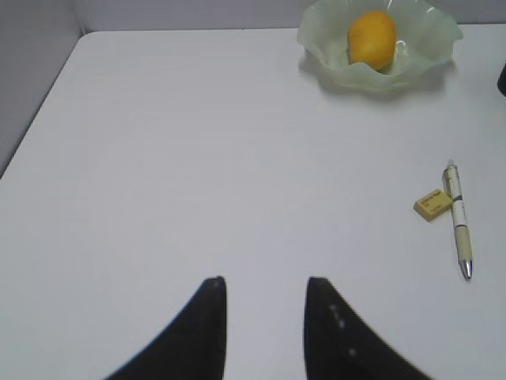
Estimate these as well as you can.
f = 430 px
how long the eraser at (434, 204) in real life
I need it in centimeters. Tell me briefly.
Answer: Around 3.4 cm long.
How wide should I open the fingers to get around the eraser at (434, 204)? I need it in centimeters. Tell me briefly.
Answer: Roughly 2.2 cm.
What depth would a depth sensor at the camera report for the eraser at (434, 204)? I need it in centimeters. Tell me briefly.
Answer: Roughly 42.6 cm.
